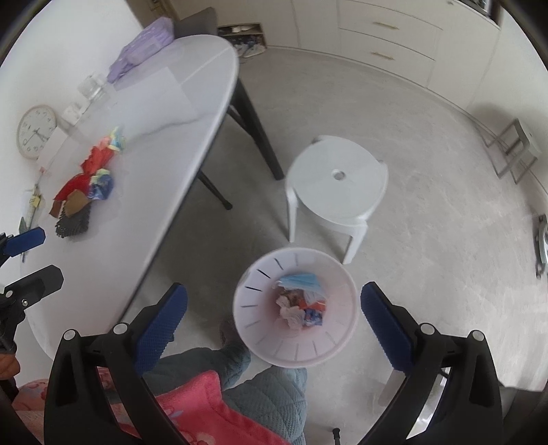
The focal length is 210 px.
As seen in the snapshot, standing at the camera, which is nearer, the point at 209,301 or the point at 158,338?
the point at 158,338

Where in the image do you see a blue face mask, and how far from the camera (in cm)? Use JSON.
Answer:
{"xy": [301, 281], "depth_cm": 55.3}

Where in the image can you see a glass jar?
[92, 86]

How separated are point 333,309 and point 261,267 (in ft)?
0.755

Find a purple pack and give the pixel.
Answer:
(144, 46)

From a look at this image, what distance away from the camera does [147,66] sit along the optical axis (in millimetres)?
485

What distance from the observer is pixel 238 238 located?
1.023 m

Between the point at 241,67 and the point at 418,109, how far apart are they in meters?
1.577

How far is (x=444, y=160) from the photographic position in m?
0.936

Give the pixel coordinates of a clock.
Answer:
(36, 132)

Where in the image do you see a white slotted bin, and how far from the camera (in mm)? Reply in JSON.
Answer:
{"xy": [296, 308], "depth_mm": 579}

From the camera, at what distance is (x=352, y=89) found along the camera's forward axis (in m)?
1.229

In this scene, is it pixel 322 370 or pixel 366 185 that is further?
pixel 322 370

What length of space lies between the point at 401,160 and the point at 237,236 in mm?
990

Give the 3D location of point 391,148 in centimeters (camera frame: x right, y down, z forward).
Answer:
(68.6, -44.2, 102.8)

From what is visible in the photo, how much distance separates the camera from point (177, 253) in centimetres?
105.5

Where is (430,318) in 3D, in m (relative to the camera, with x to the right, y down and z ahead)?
(0.742, 0.439, 0.718)

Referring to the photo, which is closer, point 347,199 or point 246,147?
point 347,199

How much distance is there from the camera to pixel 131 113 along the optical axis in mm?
369

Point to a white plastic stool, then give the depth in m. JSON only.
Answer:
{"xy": [337, 181], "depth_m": 0.556}

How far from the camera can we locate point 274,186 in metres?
1.080

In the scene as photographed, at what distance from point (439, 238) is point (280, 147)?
100.5cm

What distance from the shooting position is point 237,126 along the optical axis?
1282 mm
